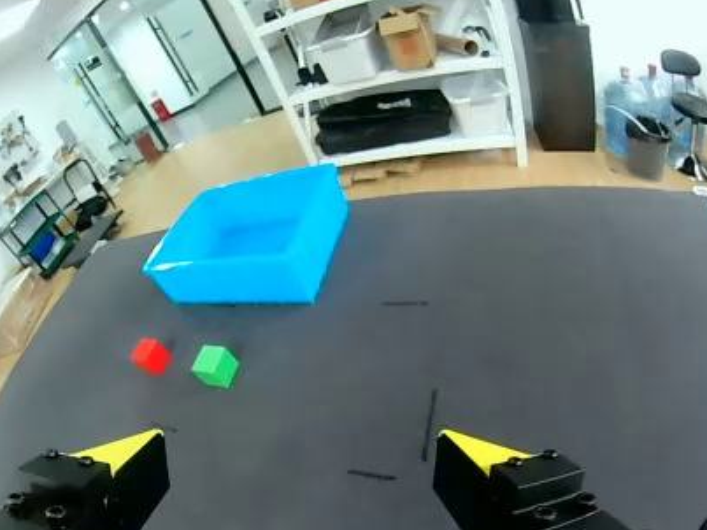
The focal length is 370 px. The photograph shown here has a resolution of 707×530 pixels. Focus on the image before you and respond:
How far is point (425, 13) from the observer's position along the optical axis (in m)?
1.350

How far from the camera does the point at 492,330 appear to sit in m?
0.300

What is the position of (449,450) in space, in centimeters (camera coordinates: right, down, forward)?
(3.0, 5.3, 9.7)

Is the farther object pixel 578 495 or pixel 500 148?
pixel 500 148

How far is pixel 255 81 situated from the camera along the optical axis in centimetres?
335.0

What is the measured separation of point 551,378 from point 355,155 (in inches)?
70.88

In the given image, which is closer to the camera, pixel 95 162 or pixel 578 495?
pixel 578 495

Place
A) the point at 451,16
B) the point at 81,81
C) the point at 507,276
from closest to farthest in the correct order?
1. the point at 507,276
2. the point at 451,16
3. the point at 81,81

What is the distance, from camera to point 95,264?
0.687m

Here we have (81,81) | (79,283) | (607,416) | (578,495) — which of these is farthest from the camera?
(81,81)

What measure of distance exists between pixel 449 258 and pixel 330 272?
132 mm

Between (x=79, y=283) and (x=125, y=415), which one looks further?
(x=79, y=283)

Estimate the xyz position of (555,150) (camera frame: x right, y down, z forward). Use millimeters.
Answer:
(1071, -630, 1698)

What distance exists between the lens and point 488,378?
26.9cm

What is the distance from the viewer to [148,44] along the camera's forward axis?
314.9 cm

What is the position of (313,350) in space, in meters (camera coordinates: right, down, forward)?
(-0.038, 0.080, 0.343)

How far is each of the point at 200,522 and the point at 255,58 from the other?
3.893 m

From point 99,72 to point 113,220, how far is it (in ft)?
8.111

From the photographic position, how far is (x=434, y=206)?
44.9cm

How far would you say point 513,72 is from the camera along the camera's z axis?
139.8cm

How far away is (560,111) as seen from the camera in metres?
1.547

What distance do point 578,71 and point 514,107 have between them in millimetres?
411

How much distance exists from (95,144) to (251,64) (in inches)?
96.52
